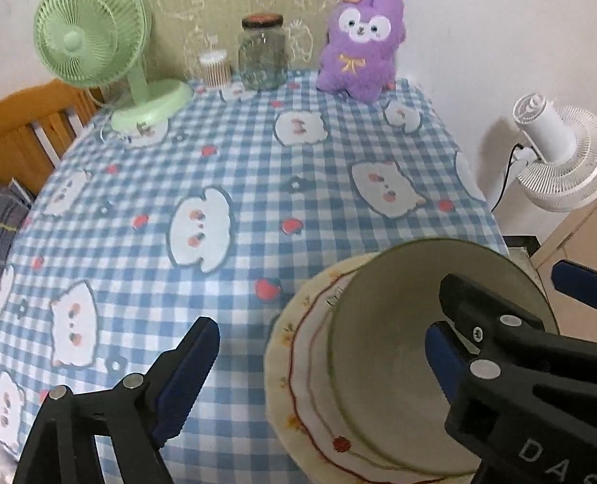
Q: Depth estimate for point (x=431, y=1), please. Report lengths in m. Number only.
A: 0.386
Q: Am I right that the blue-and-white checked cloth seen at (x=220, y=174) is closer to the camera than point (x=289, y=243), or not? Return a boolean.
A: False
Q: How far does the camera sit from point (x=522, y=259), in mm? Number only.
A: 1100
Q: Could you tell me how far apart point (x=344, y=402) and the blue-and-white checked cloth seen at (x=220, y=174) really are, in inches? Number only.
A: 12.7
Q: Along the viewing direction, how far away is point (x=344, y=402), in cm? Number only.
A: 10.8
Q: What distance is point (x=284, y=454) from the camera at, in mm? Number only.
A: 190
